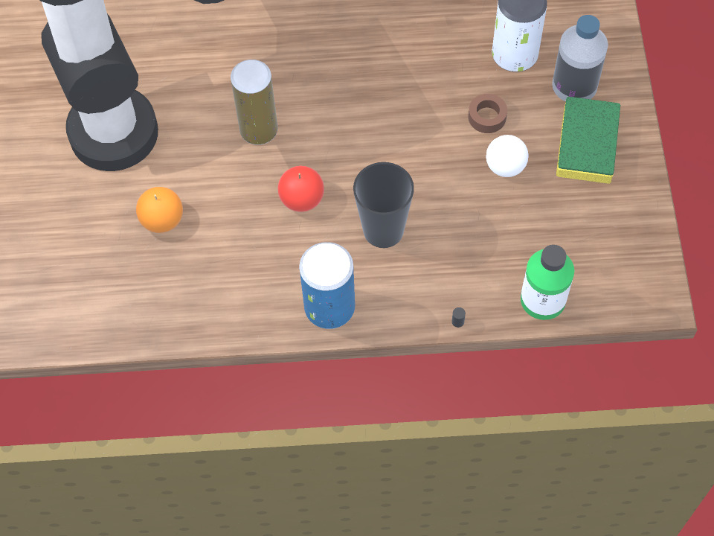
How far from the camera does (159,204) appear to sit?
1757 millimetres

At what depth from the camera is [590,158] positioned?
1809 millimetres

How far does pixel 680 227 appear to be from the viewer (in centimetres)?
254.3

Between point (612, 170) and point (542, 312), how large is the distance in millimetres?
232

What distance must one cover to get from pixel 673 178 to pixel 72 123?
125.0cm

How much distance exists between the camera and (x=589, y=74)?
5.973ft

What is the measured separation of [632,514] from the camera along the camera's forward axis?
1.83m

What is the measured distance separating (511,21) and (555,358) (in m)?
0.81

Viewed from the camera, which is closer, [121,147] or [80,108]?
[80,108]

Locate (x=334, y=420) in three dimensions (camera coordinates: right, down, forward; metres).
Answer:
(-0.040, 0.269, 2.381)

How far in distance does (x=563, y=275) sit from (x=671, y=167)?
103.6cm

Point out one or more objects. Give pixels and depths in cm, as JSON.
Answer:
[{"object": "cup", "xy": [383, 196], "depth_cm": 177.3}, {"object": "sponge", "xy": [588, 140], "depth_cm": 182.2}]

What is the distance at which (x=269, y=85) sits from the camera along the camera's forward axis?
175.8cm

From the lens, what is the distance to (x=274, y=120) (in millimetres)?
1831

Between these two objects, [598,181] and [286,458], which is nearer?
[286,458]

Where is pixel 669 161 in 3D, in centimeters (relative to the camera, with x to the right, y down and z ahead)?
(60.6, -20.6, 260.8)

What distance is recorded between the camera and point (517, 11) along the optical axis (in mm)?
1806

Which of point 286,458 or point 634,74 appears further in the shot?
point 634,74
